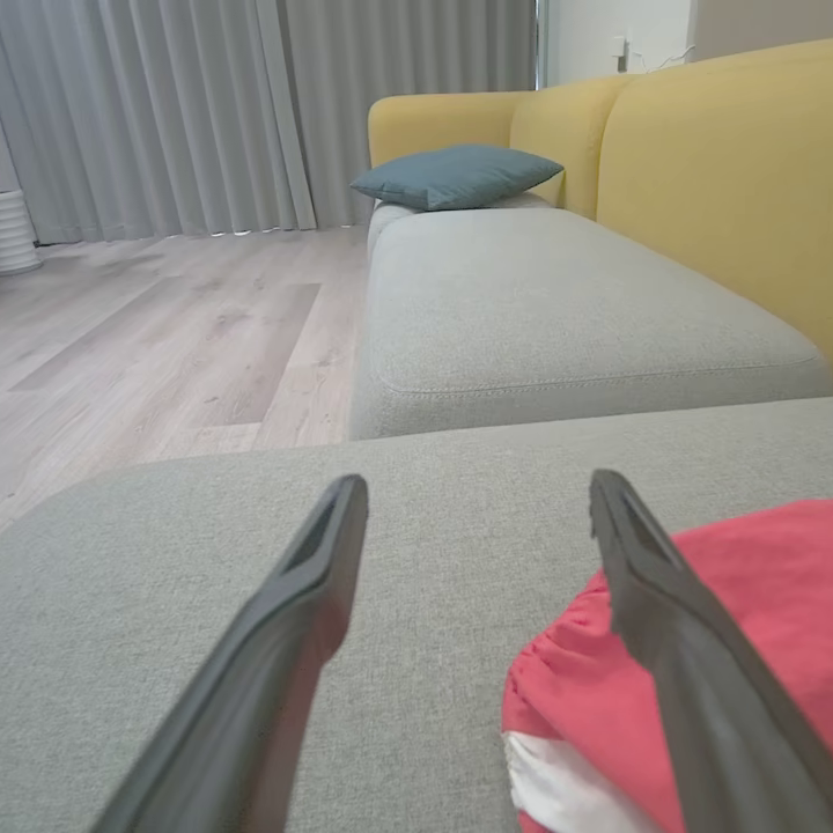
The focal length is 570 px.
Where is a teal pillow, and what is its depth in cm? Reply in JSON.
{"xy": [467, 175], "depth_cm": 158.1}
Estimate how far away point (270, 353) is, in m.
1.630
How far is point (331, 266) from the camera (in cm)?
259.6
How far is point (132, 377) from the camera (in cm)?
150.3
